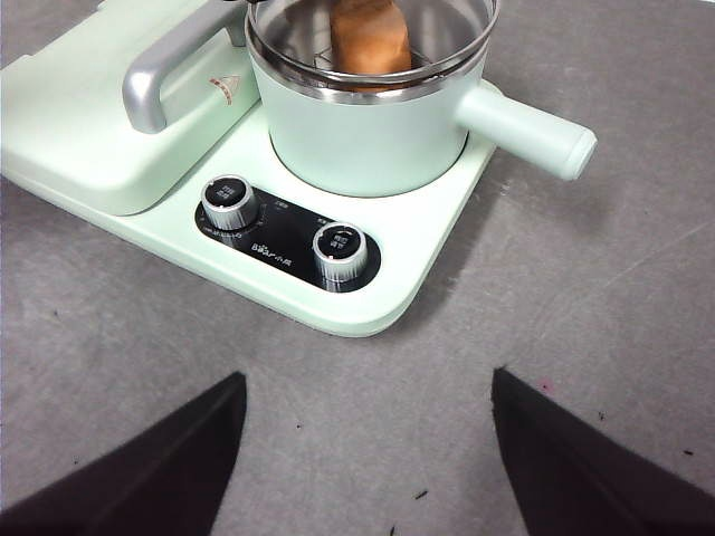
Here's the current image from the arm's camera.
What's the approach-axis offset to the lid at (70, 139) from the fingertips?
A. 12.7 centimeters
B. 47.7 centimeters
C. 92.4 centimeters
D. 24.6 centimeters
D
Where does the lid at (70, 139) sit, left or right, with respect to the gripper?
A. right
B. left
B
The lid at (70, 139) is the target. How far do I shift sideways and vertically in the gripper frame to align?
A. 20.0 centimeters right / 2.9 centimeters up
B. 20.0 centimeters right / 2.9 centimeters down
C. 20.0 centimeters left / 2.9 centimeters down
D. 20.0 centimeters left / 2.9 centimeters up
D
